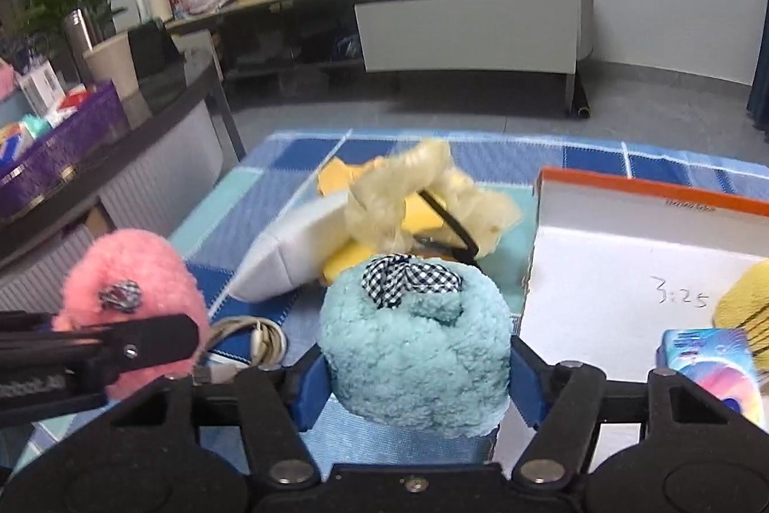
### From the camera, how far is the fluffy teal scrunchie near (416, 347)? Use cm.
11.8 centimeters.

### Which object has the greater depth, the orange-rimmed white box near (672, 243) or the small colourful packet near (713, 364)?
The orange-rimmed white box.

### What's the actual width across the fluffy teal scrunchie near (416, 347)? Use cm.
5.6 centimeters.

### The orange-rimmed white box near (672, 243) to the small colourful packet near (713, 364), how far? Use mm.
123 millimeters.

